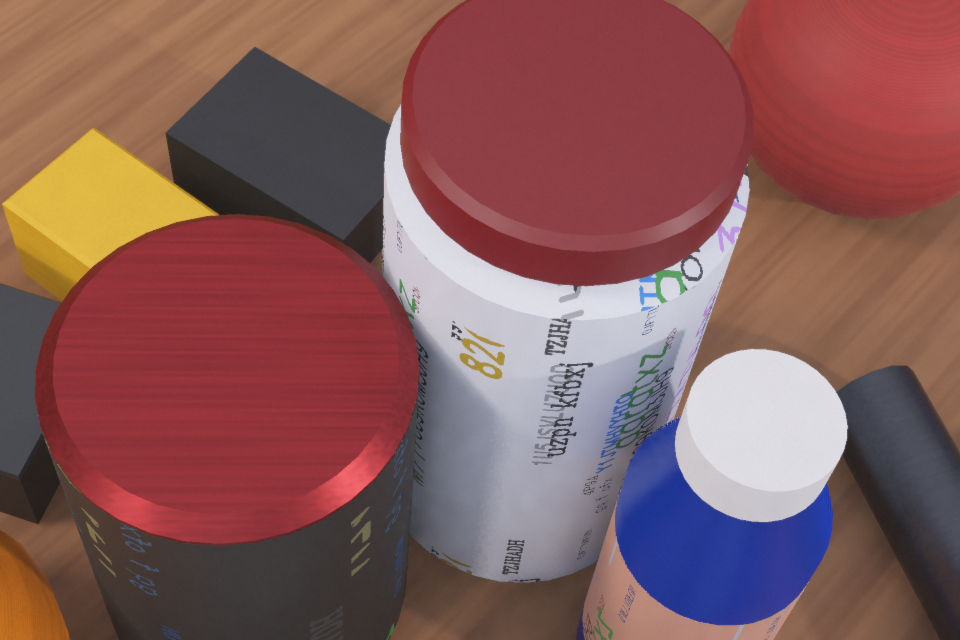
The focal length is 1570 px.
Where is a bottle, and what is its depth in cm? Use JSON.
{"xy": [722, 508], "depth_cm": 29.3}
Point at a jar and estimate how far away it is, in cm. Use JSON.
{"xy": [555, 260], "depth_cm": 27.7}
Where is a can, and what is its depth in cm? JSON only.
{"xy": [236, 432], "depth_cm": 29.3}
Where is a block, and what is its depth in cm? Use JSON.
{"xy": [284, 153], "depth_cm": 43.5}
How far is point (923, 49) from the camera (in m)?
0.41
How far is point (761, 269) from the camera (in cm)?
45.5
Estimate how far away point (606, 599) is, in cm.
34.7
